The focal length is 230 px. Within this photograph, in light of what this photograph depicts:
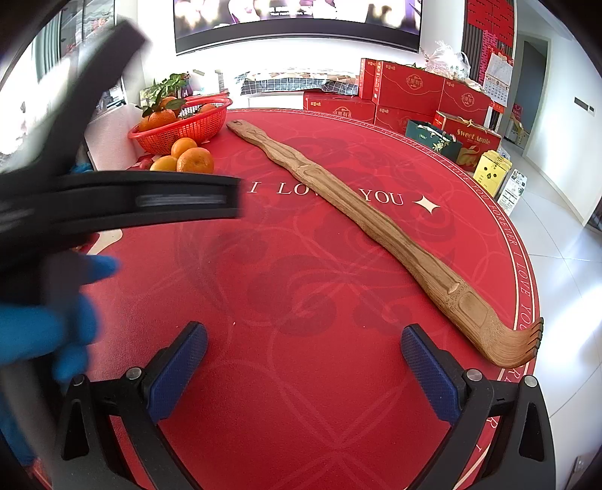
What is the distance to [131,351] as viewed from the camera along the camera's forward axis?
102 mm

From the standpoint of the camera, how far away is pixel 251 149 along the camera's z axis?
10.44 inches

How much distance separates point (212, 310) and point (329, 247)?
86 millimetres

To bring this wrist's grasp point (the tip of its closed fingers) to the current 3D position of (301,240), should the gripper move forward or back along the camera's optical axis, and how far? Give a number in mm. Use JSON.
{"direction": "forward", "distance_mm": 32}

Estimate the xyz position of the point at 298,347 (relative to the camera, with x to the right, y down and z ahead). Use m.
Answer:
(-0.002, 0.046, 0.113)

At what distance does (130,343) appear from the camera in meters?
0.106

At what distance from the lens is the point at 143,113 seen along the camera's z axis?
0.814 ft

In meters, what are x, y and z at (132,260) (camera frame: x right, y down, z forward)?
(-0.135, 0.002, 0.147)

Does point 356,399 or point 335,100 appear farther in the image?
point 335,100

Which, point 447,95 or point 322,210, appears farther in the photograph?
point 447,95

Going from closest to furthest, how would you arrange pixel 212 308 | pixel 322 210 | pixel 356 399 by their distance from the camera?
pixel 356 399, pixel 212 308, pixel 322 210

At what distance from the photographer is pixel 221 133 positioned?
1.035 feet

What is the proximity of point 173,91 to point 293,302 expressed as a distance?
6.840 feet

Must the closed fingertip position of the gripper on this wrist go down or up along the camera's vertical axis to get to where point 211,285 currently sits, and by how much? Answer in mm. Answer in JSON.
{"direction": "up", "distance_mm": 19}

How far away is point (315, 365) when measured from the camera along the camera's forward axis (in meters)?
0.107

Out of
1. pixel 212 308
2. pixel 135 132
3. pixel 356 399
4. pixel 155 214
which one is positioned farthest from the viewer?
pixel 135 132

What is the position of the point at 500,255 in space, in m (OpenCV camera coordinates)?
(0.180, -0.002, 0.156)

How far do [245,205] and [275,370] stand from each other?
134 millimetres

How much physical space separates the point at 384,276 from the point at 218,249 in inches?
4.45

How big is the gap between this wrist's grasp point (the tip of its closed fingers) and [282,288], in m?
0.023

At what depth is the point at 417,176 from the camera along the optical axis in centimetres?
23.1

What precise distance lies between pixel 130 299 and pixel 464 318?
214 millimetres

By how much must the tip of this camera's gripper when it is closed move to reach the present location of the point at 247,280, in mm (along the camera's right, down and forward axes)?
(-35, -22, 9)

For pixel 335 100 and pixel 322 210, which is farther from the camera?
pixel 335 100

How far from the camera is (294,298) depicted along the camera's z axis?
0.132 m

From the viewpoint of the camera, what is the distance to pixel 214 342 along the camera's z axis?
0.370 ft

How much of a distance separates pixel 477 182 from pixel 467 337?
24.3 cm
